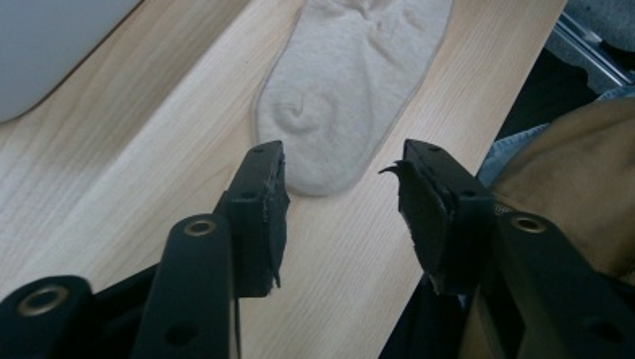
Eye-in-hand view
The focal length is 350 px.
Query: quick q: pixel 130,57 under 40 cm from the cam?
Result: Yes
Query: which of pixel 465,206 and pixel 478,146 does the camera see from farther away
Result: Pixel 478,146
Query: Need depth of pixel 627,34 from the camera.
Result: 113.3 cm
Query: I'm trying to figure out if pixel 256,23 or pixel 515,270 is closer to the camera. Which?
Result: Pixel 515,270
